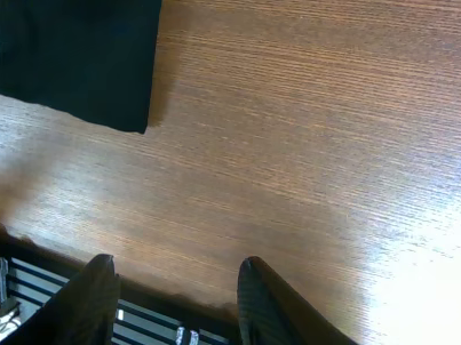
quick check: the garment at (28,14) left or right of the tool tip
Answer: Looks like left.
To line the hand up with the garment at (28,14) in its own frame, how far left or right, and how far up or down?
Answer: It's 130 mm to the left and 37 mm up.
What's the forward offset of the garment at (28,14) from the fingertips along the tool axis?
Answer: It's 261 mm.
